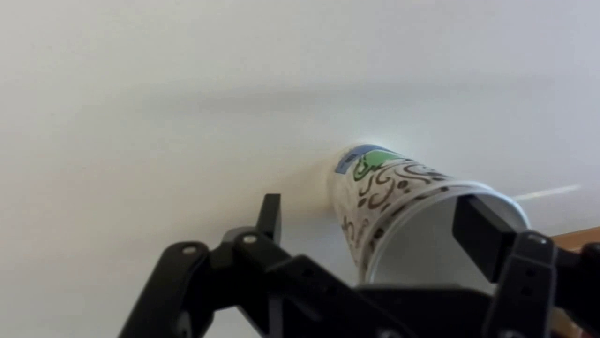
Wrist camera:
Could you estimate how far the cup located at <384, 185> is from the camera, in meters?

0.187

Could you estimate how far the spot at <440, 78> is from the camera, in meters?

0.260

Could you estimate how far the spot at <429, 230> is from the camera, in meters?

0.187

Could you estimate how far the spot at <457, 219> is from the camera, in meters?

0.160

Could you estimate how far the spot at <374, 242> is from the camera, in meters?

0.160

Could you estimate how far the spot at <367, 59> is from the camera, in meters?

0.245

